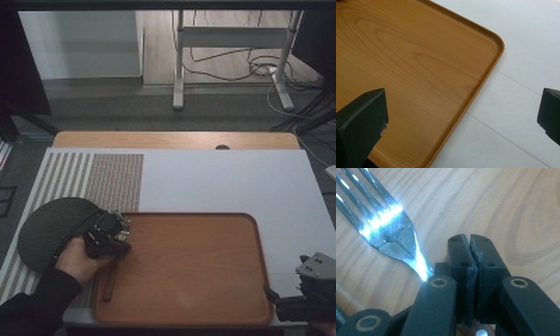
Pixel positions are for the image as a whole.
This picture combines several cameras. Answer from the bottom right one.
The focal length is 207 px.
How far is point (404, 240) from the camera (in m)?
0.106
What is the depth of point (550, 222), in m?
0.118
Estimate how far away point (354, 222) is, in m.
0.102
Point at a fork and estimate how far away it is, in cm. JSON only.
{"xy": [389, 233], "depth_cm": 10.5}
